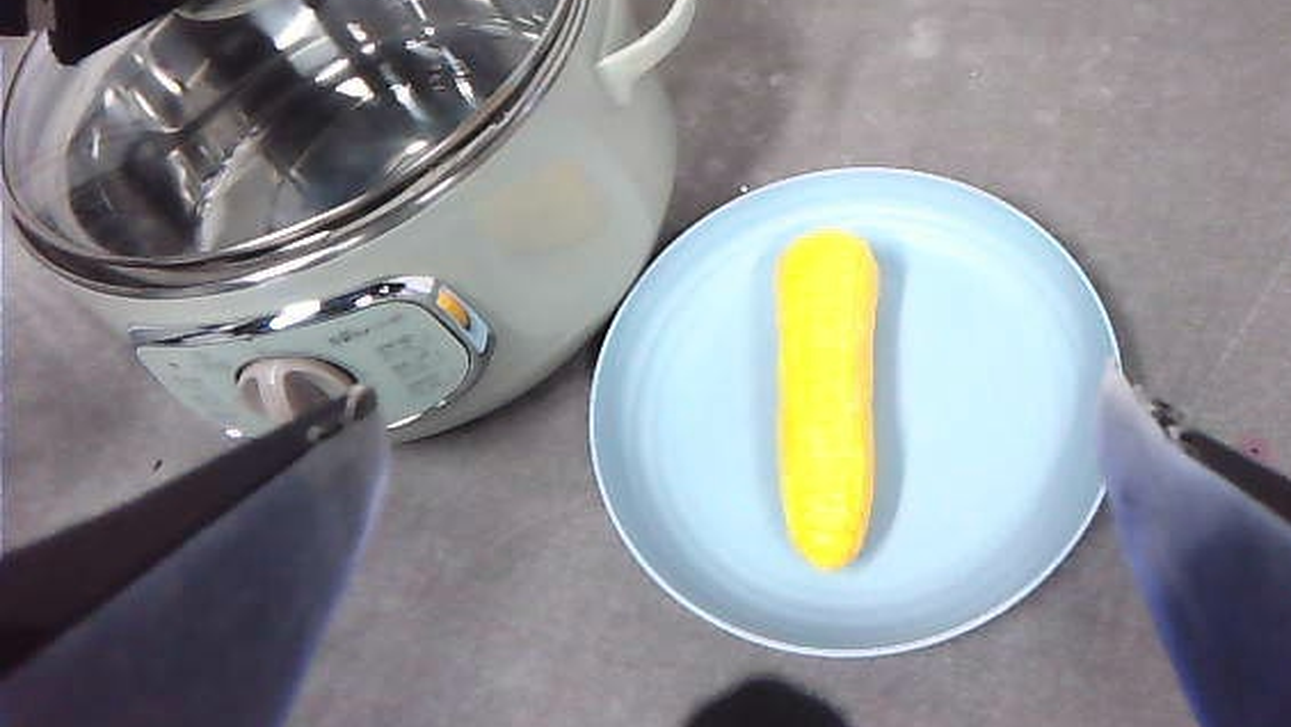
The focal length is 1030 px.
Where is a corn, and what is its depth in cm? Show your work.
Position in the image: (828, 392)
Opposite edges: (826, 229), (826, 570)
Size in the image = 570 - 229 = 341 px
Real size ≈ 13.1 cm
Distance from the camera = focal length · real size / size in the image = 1030 · 13.1 / 341 = 39.6 cm
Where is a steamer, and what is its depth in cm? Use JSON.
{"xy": [549, 220], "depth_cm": 38.0}
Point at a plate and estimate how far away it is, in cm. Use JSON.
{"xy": [1006, 334], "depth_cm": 40.9}
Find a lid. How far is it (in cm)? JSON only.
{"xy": [366, 14], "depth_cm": 49.3}
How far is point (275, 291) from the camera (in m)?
0.337
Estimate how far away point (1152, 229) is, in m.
0.428
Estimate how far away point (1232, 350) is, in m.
0.390
